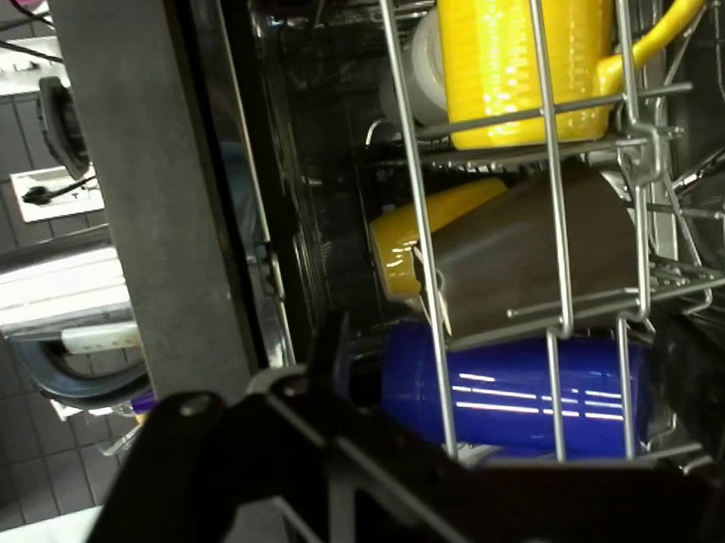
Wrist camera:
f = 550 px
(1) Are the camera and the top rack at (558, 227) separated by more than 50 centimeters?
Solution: No.
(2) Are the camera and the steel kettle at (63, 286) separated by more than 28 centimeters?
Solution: Yes.
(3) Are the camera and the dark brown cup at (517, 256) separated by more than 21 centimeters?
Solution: Yes.
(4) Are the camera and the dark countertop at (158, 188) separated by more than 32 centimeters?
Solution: No.
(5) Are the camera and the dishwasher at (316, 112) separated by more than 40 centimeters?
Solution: Yes.
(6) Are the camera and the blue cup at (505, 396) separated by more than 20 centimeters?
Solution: Yes.
